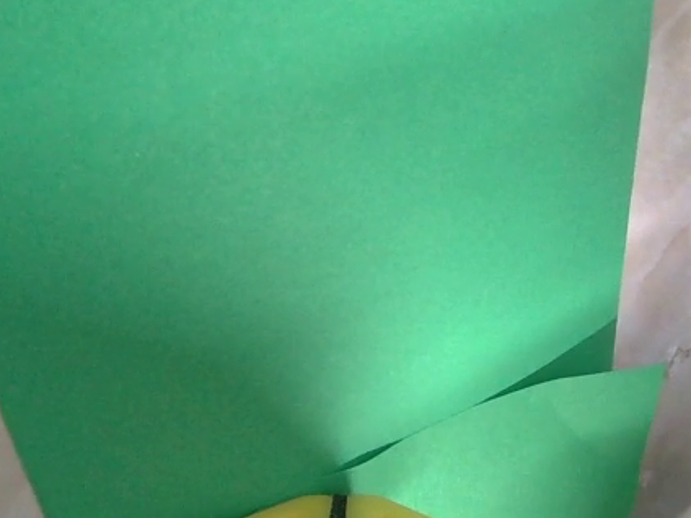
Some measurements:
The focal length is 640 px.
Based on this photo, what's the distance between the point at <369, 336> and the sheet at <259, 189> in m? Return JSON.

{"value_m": 0.027}

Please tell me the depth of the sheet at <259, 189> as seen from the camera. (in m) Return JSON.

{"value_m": 0.073}

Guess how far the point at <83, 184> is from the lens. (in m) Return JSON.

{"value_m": 0.062}

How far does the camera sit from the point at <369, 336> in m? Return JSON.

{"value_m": 0.087}

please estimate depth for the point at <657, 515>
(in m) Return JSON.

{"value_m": 0.155}

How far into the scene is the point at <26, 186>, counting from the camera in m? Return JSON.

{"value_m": 0.059}

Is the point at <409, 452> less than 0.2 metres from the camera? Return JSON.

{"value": true}

